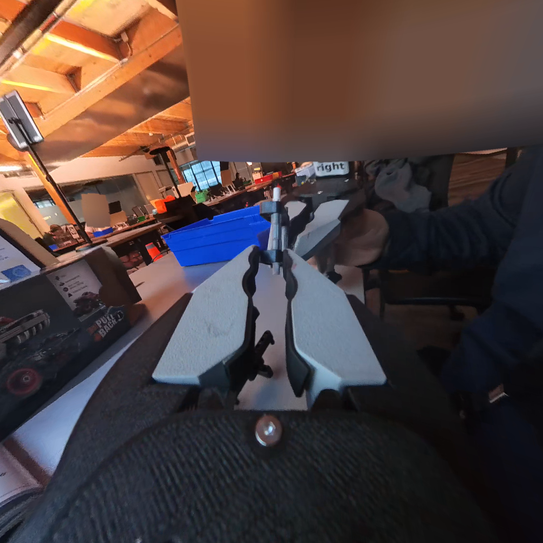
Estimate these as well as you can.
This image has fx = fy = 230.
For this image, determine the depth of the spot at (420, 538). roughly 3.7 cm
Could you estimate how far the spot at (493, 353) is from the camera? roughly 18.7 cm
From where the camera sits, does the spot at (428, 223) lie nearer than the spot at (540, 398)? no
What's the distance to the spot at (484, 176) from the camera position? roughly 322.3 cm
Hey, which is nearer the camera, the spot at (368, 184) or the spot at (516, 285)? the spot at (516, 285)
Using depth, how far is the spot at (420, 538) from the spot at (516, 285)? roughly 24.1 cm
